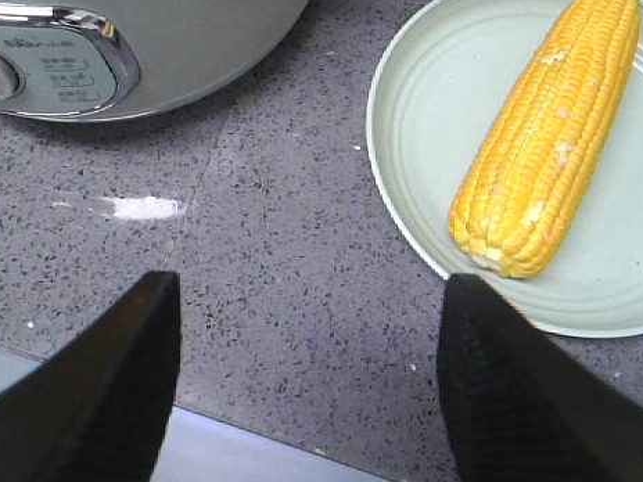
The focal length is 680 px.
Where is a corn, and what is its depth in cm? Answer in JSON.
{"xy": [530, 173], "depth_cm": 31.2}
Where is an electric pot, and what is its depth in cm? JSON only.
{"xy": [28, 6], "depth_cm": 25.9}
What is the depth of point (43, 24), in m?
0.263
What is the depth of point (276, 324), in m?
0.332
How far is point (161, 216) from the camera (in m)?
0.351
